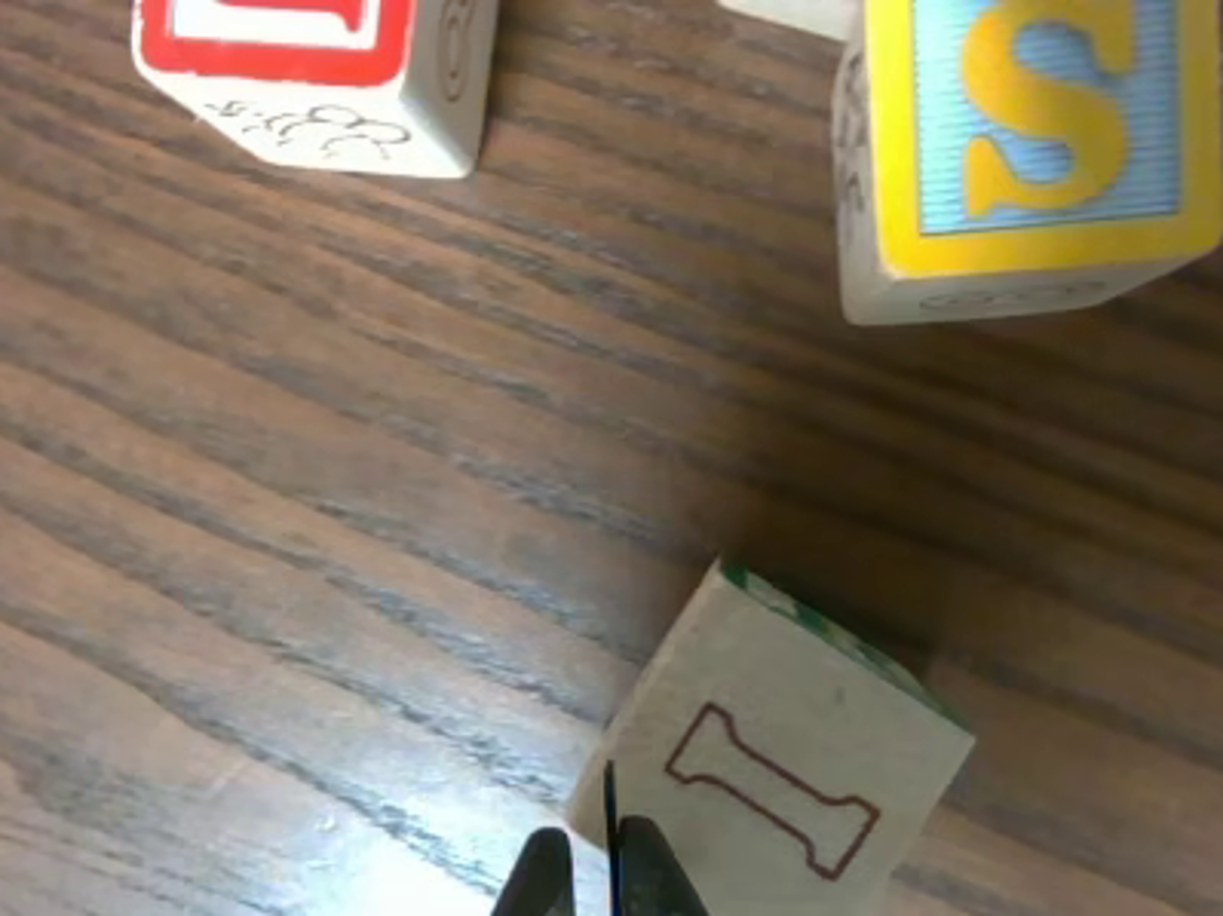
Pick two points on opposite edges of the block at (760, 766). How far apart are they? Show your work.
Physical span ~ 3.1 cm
Endpoints: (634, 686), (900, 856)
Apparent span = sqrt((900 - 634)**2 + (856 - 686)**2) = 316 px
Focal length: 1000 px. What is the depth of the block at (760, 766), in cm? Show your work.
Depth = focal length * physical span / apparent span = 1000 * 3.1 / 316 = 9.8 cm
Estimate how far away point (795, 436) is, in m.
0.123
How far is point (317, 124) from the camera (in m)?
0.111
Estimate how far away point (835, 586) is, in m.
0.124
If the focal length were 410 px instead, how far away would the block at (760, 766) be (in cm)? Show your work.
Depth = focal length * physical span / apparent span = 410 * 3.1 / 316 = 4.0 cm
